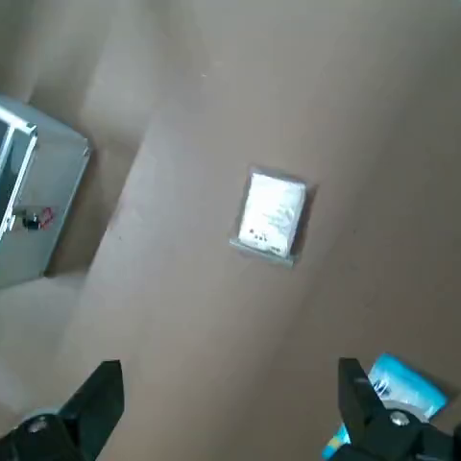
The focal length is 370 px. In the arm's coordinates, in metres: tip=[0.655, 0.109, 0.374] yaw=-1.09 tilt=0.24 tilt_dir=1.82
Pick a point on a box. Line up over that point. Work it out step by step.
Box: at (23, 175)
Going straight down, the gripper lands at: (309, 255)
Error right in the picture ≈ -0.349 m
Error up in the picture ≈ 0.109 m
Picture right, in the arm's axes = (cos(yaw), sin(yaw)) = (cos(-1.09), sin(-1.09)) = (0.462, -0.887)
Picture up, in the arm's axes = (-sin(yaw), cos(yaw)) = (0.887, 0.462)
Move = error right × picture right + error up × picture up = -0.349 × (0.462, -0.887) + 0.109 × (0.887, 0.462) = (-0.065, 0.360) m
New position = tip + move = (0.655, 0.109) + (-0.065, 0.360) = (0.590, 0.469) m
Distance to move = √((-0.065)² + 0.360²) = 0.366 m
Already lined up (within 0.02 m)? 0.366 ≥ 0.02, so no
